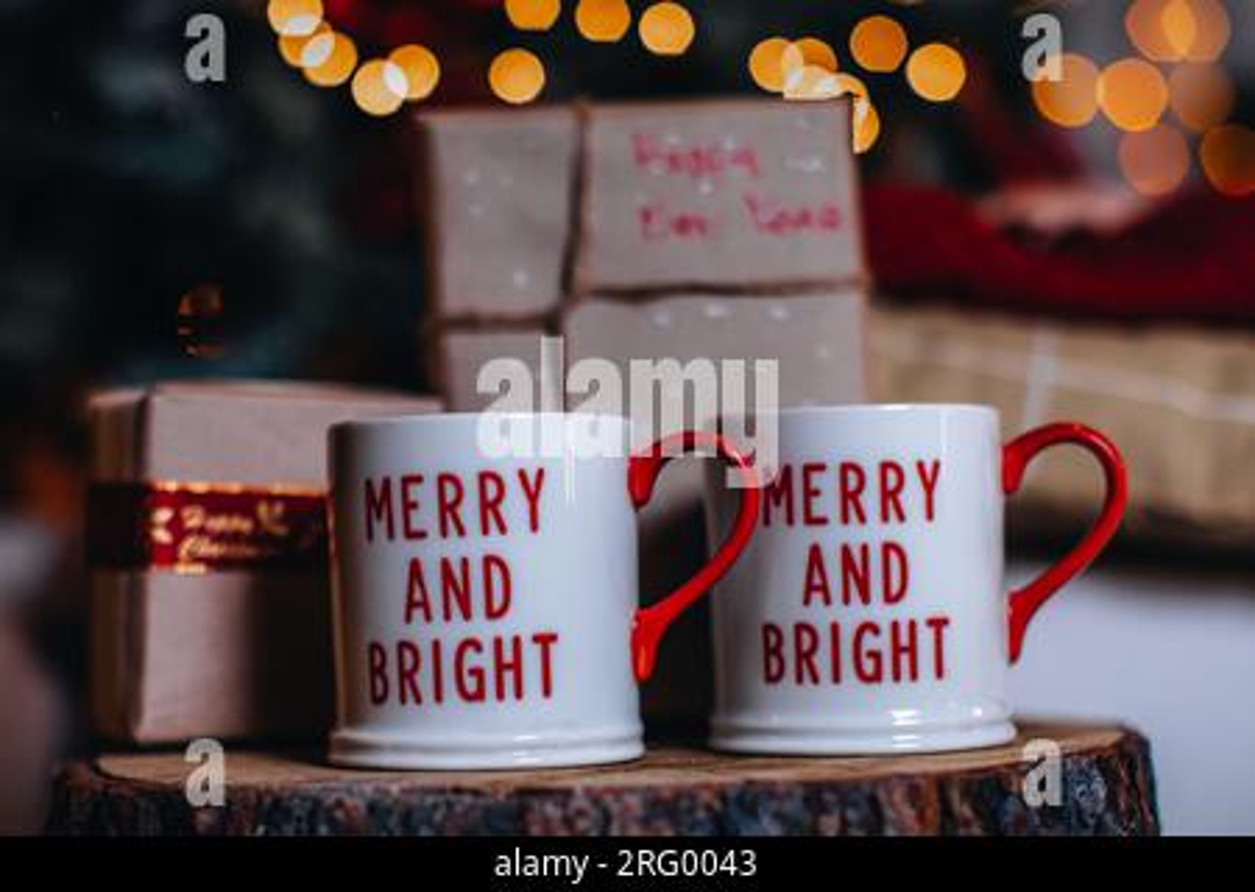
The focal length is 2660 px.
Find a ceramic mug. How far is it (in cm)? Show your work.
Pixel: (497, 586)
Edges: (347, 765), (626, 425)
Apparent size = sqrt((626 - 347)**2 + (765 - 425)**2) = 440 px
Actual size ~ 12.7 cm
Distance from the camera = focal length * actual size / apparent size = 2660 * 12.7 / 440 = 76.8 cm
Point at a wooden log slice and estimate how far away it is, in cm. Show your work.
Pixel: (634, 798)
Edges: (57, 806), (1153, 790)
Apparent size = sqrt((1153 - 57)**2 + (806 - 790)**2) = 1096 px
Actual size ~ 30.8 cm
Distance from the camera = focal length * actual size / apparent size = 2660 * 30.8 / 1096 = 74.8 cm
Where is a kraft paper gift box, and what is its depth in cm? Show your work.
Pixel: (648, 274)
Edges: (536, 112), (704, 709)
Apparent size = sqrt((704 - 536)**2 + (709 - 112)**2) = 620 px
Actual size ~ 20.6 cm
Distance from the camera = focal length * actual size / apparent size = 2660 * 20.6 / 620 = 88.4 cm
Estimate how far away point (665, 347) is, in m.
0.88
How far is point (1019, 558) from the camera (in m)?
1.11
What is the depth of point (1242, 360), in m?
1.13
